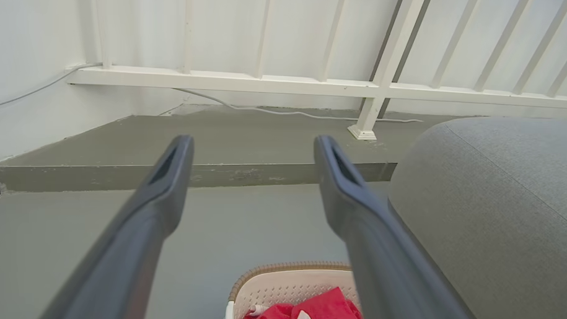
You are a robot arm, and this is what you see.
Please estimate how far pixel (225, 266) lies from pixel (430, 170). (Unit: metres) 0.438
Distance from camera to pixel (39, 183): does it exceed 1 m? no
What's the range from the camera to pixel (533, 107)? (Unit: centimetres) 119.1
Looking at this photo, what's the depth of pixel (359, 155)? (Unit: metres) 0.918
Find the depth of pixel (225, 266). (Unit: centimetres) 61.4
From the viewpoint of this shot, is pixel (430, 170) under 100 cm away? yes
